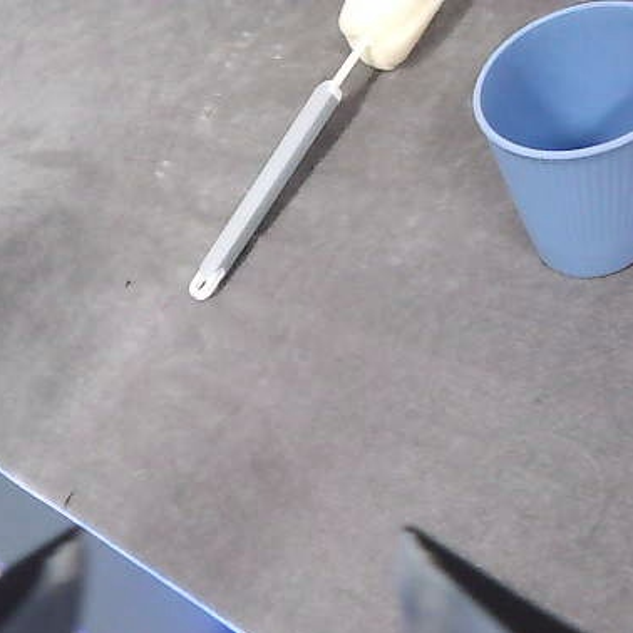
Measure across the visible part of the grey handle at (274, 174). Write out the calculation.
Physical size ≈ 16.7 cm
Edges: (194, 297), (335, 83)
Apparent size = sqrt((335 - 194)^2 + (297 - 83)^2) = 256 px
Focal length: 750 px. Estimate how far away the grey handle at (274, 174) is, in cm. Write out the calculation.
Distance = focal length * physical size / apparent size = 750 * 16.7 / 256 = 48.9 cm
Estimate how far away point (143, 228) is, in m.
0.55
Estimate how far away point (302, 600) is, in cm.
37.7
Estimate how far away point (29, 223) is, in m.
0.61
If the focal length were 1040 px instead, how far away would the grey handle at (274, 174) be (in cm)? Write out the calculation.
Distance = focal length * physical size / apparent size = 1040 * 16.7 / 256 = 67.8 cm
